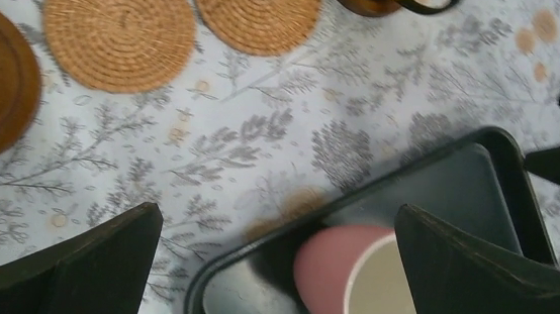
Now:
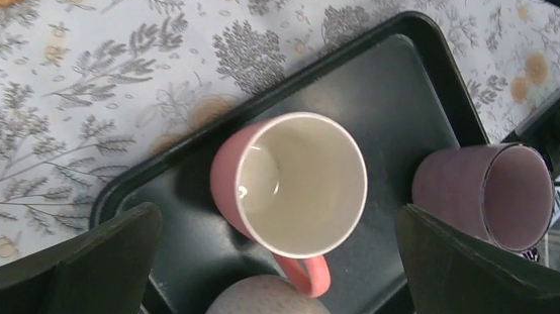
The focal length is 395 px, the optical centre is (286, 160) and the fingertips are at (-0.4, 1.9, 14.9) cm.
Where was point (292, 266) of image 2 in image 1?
out of view
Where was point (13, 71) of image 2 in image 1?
[141, 147]
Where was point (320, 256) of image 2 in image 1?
out of view
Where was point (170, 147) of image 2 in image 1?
[262, 235]
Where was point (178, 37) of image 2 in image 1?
[282, 130]
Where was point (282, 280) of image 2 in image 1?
out of view
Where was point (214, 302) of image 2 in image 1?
out of view
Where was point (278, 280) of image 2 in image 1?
out of view
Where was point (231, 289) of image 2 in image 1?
out of view
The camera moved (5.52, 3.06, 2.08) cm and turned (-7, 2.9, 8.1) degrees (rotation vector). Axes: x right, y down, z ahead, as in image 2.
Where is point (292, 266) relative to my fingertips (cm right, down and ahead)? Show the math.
In image 1: out of view, so can't triangulate
Depth ≈ 25.5 cm
Right of the camera = (x − centre x) × depth ÷ focal length = (292 − 286) × 25.5 ÷ 395 = 0.4 cm
Down from the camera = (y − centre y) × depth ÷ focal length = (266 − 160) × 25.5 ÷ 395 = 6.8 cm
Offset = (right, down, depth) − fingertips = (0.4, 6.8, 25.5) − (-0.4, 1.9, 14.9) = (0.8, 4.9, 10.6) cm
Between the fingers? no
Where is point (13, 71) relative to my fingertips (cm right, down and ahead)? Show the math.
In image 1: (141, 147)
Lens distortion: small
Without the rotation = (141, 147) rotated by (7, -2.9, -8.1) degrees = (113, 120)
Parallax in x = 113 − 13 = 100 px
Pixels from centre = 113 − 286 = -173 px
Depth = (focal length × move right − pixels from centre × move ahead) ÷ parallax = (395 × 5.52 − (-173) × 2.08) ÷ 100 = (2180.4 − (-359.84)) ÷ 100 = 2540.24 ÷ 100 = 25.4 cm
Right of the camera ≈ -17.9 cm
Down from the camera ≈ -5.8 cm
Offset = (right, down, depth) − fingertips = (-17.9, -5.8, 25.4) − (-0.4, 1.9, 14.9) = (-17.5, -7.7, 10.5) cm
Between the fingers? no
